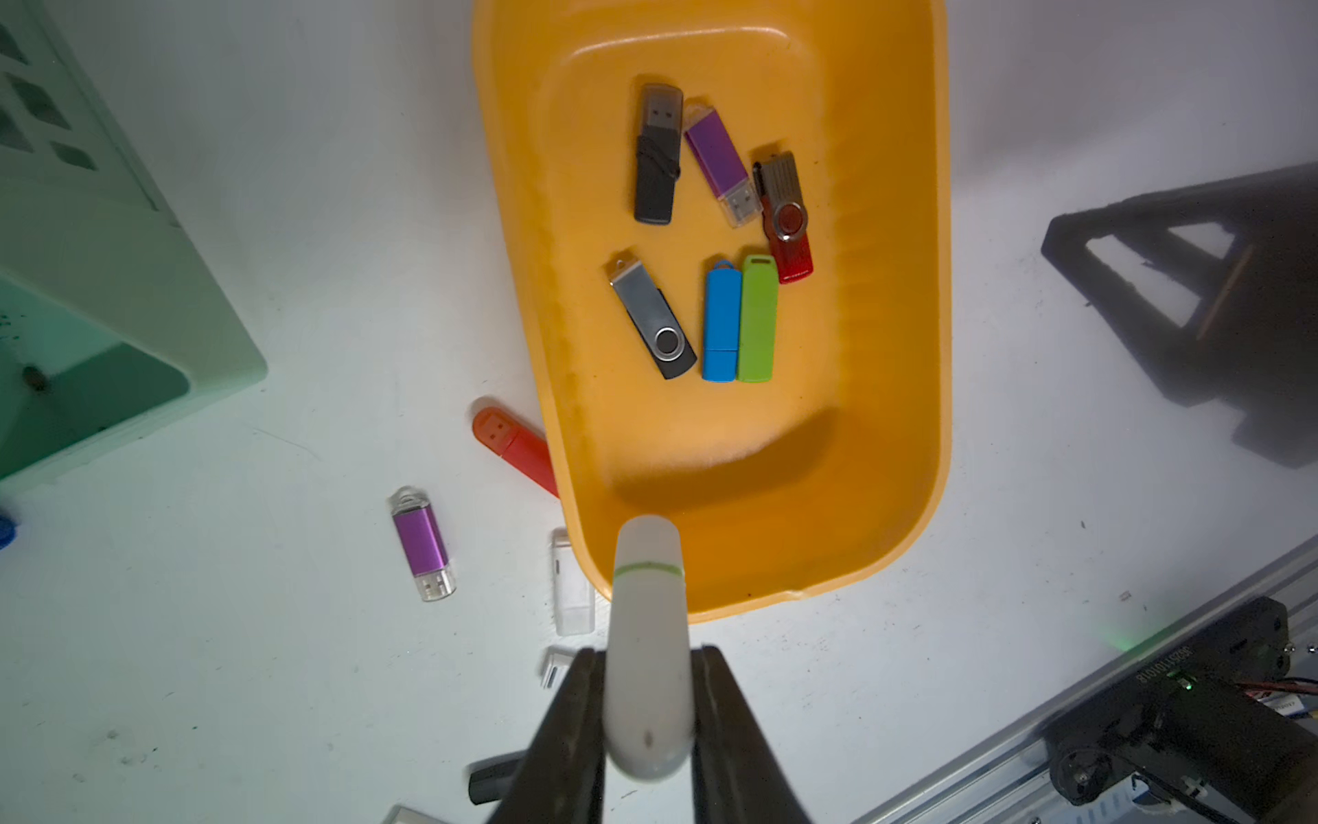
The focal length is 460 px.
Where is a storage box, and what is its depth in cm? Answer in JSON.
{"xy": [907, 399], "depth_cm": 21.2}
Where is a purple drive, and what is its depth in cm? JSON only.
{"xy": [421, 542], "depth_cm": 22.5}
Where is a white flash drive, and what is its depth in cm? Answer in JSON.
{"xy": [649, 600], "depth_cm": 9.3}
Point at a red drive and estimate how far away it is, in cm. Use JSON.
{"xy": [515, 448], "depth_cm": 22.2}
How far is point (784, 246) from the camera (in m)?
0.22
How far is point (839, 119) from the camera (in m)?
0.21
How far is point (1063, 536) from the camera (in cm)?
30.3
